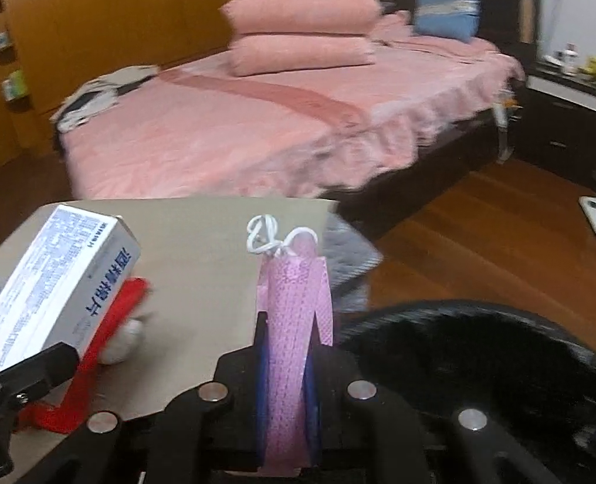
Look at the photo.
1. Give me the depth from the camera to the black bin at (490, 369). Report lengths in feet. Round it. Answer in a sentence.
The black bin at (490, 369) has a depth from the camera of 1 ft.
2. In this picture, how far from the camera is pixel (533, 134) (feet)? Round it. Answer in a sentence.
The picture puts pixel (533, 134) at a depth of 4 ft.
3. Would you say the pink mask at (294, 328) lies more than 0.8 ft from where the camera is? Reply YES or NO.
NO
